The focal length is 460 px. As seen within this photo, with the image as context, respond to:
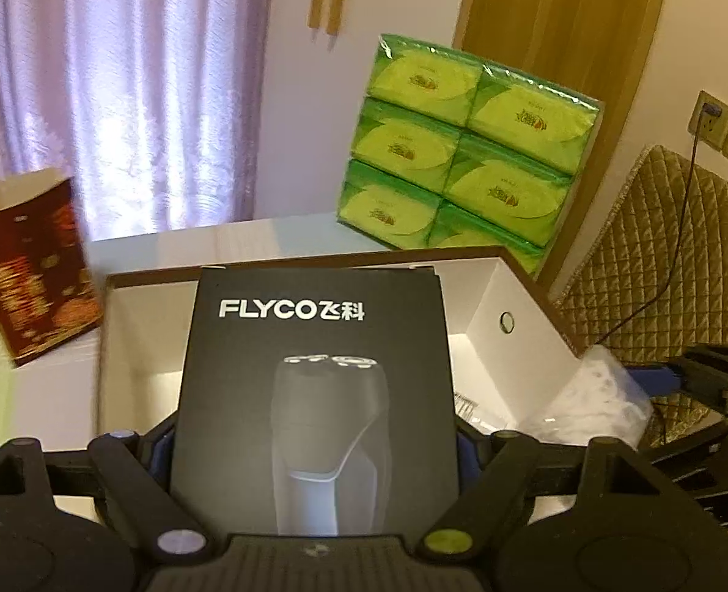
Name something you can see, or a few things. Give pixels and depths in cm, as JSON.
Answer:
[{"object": "open white box", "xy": [521, 301], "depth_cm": 39.9}]

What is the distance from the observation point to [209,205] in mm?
1403

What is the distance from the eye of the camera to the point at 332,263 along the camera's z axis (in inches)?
13.88

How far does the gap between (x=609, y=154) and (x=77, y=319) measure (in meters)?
1.00

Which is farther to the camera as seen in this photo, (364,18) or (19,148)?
(19,148)

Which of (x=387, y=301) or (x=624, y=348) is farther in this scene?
(x=624, y=348)

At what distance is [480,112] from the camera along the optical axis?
1.513 ft

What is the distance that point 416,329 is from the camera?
0.434ft

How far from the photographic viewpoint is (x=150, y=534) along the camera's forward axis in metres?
0.06

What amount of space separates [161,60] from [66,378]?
1.05 m

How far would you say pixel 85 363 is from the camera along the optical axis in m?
0.36

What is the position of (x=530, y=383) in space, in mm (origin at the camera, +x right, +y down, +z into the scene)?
(153, 79, 393)

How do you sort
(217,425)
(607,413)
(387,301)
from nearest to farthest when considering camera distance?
(217,425)
(387,301)
(607,413)

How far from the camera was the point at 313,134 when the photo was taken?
39.05 inches

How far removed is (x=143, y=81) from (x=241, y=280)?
4.086 ft

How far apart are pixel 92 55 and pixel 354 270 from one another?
126.7 centimetres

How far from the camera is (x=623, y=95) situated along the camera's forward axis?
2.466 ft

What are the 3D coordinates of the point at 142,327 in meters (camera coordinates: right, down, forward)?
(-0.175, 0.025, 0.331)
